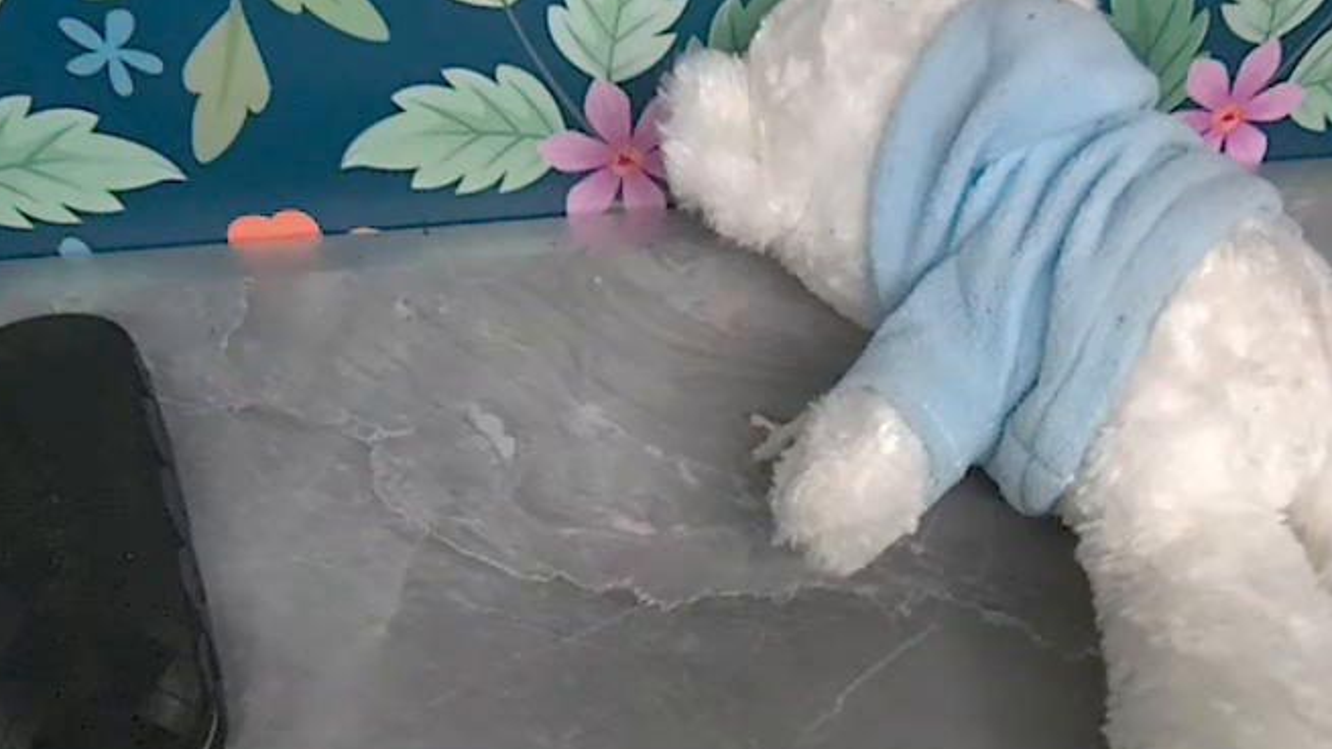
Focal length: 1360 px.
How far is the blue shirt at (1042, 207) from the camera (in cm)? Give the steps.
Actual size ≈ 11.4 cm
Edges: (894, 406), (1146, 70)
Apparent size = √((1146 − 894)² + (406 − 70)²) = 420 px
Depth = focal length × actual size / apparent size = 1360 × 11.4 / 420 = 36.9 cm
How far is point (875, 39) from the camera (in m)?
0.393
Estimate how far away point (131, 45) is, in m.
0.433
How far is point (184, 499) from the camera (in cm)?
39.4
